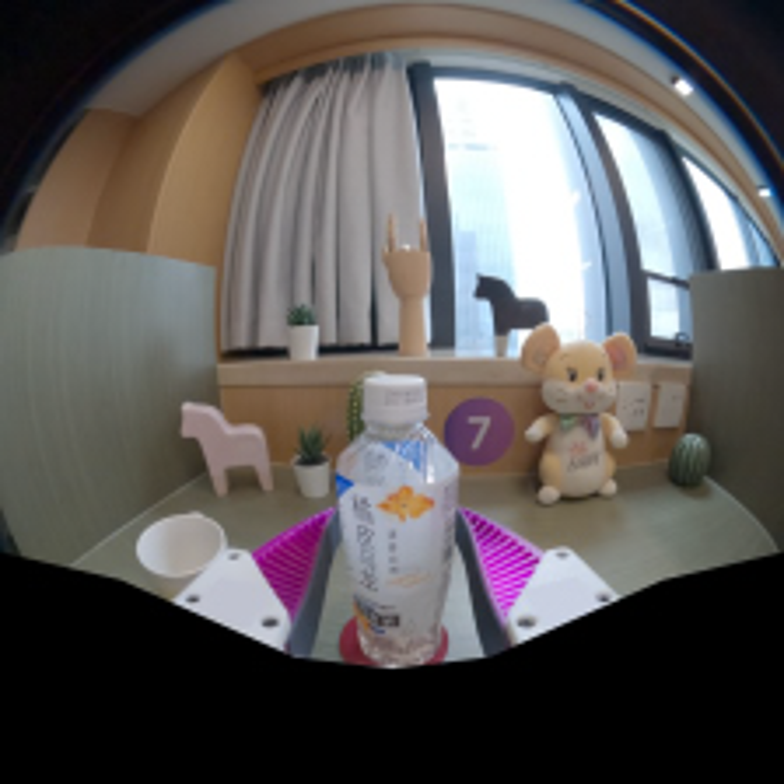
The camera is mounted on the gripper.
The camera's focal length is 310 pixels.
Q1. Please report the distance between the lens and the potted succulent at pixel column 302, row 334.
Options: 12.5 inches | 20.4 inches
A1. 20.4 inches

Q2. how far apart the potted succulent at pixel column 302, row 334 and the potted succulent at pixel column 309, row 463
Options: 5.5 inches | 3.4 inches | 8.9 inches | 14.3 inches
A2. 8.9 inches

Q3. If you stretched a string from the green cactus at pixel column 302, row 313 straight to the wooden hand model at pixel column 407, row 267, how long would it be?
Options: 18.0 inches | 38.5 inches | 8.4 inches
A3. 8.4 inches

